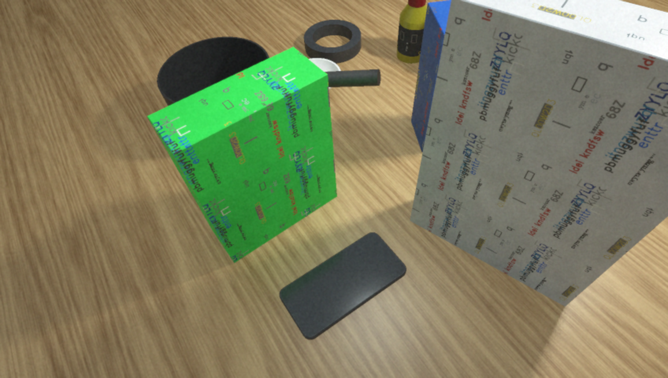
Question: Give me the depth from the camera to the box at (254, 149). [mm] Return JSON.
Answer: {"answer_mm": 405}

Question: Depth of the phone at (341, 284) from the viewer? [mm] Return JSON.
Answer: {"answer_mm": 483}

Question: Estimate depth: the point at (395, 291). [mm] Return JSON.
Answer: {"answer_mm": 483}

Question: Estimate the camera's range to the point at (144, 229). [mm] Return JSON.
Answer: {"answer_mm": 554}

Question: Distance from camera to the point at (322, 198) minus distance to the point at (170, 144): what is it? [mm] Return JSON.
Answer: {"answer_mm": 194}

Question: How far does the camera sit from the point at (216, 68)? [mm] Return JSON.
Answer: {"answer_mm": 695}

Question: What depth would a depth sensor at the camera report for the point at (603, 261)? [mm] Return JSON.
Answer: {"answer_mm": 379}

